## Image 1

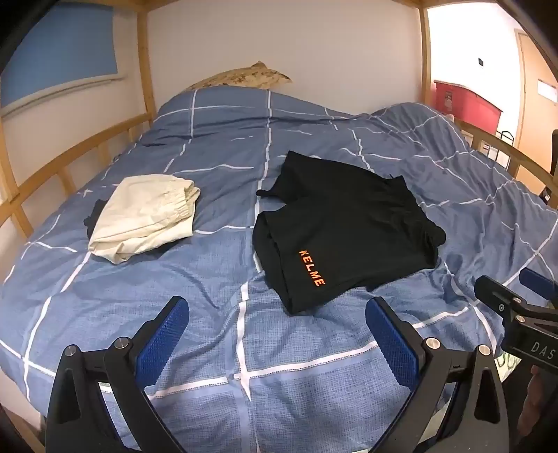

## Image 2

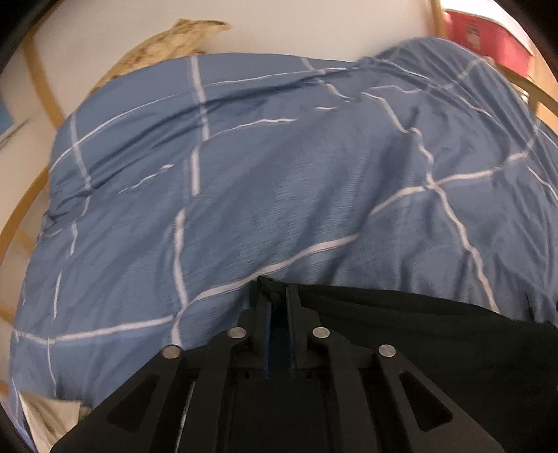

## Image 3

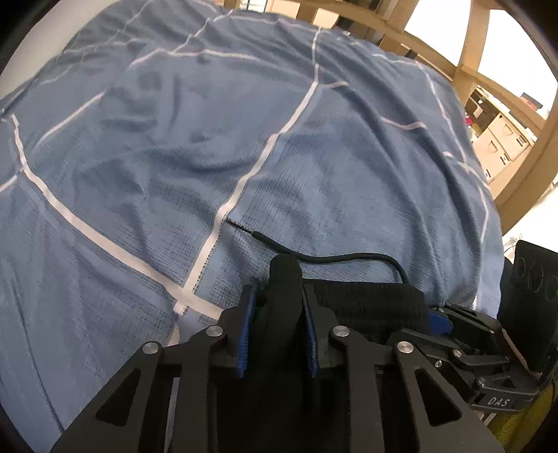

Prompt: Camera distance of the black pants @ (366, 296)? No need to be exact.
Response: about 12 cm

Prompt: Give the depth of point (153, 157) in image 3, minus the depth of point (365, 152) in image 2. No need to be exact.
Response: -6 cm

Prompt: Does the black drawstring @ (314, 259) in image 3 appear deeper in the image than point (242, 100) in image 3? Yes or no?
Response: no

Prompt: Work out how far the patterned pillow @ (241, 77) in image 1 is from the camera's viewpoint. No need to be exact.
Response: about 80 cm

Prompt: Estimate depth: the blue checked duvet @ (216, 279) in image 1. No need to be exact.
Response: about 27 cm

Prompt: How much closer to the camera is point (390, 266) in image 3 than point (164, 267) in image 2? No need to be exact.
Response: 4 cm

